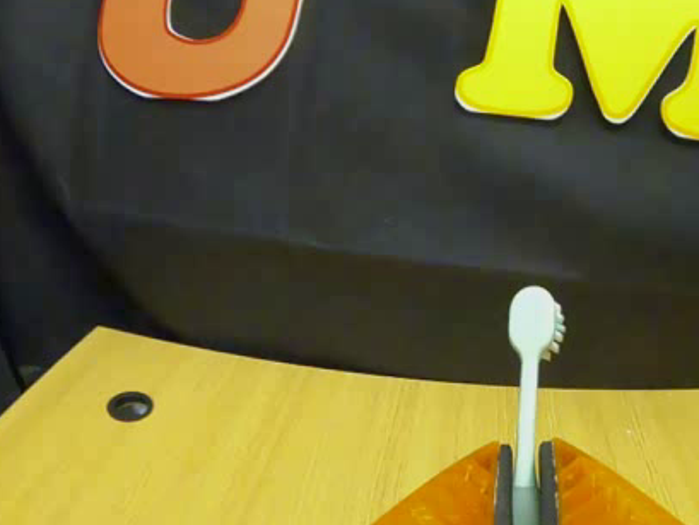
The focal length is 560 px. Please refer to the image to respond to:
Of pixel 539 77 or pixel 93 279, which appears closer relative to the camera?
pixel 539 77

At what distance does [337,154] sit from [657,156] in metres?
0.31

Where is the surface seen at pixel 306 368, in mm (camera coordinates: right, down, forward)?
(-52, 132, 600)

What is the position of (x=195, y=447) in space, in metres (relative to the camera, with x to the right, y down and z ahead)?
(-0.153, 0.189, 0.470)

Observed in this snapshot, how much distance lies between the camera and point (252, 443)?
1.578 ft

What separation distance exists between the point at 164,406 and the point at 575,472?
0.48 meters

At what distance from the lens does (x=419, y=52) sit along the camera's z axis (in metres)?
0.48

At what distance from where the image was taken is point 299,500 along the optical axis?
1.363 feet

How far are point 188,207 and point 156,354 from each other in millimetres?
193

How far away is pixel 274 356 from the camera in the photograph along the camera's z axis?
24.38 inches

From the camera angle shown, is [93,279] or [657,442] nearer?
[657,442]

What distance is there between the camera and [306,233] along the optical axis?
0.56 meters

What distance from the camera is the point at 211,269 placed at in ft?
1.96

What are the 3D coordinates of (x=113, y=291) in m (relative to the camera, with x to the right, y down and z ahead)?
(-0.304, 0.045, 0.648)

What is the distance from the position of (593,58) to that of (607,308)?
0.29 metres

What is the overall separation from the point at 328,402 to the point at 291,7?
0.45 m

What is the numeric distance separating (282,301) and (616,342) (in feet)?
1.18

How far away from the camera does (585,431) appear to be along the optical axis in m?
0.47

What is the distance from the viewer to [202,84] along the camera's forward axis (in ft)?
1.77

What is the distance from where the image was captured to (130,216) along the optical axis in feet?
1.96
